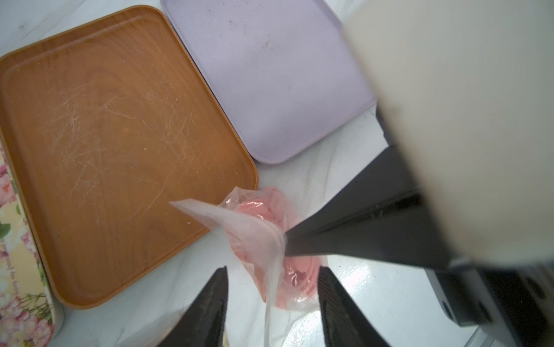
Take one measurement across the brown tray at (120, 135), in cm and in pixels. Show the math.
Real size ~ 30.7 cm
Edge pixels: (77, 27), (166, 260)
Apparent size = sqrt((166 - 77)**2 + (260 - 27)**2) = 249 px
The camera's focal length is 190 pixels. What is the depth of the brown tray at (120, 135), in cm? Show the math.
Distance from the camera = focal length * real size / apparent size = 190 * 30.7 / 249 = 23.4 cm
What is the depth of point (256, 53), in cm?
27.8
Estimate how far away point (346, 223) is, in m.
0.086
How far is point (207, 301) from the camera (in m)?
0.072
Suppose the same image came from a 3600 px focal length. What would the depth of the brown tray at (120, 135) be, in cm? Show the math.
Distance from the camera = focal length * real size / apparent size = 3600 * 30.7 / 249 = 443.9 cm
